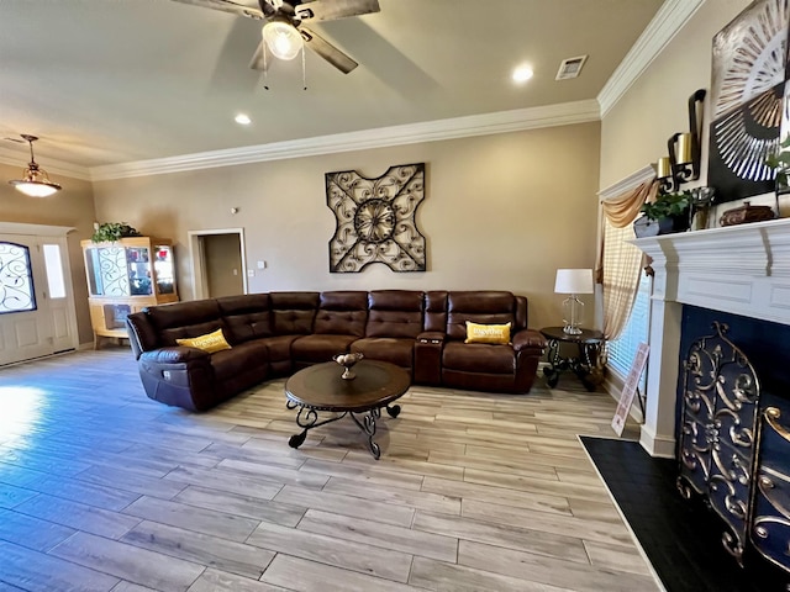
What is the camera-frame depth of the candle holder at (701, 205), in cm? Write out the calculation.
Opposite edges: (702, 186), (702, 229)
Actual size parallel to the image plane ≈ 26.1 cm
Apparent size = 229 - 186 = 43 px
Focal length ≈ 310 px
Depth = focal length * actual size / apparent size = 310 * 26.1 / 43 = 188.2 cm
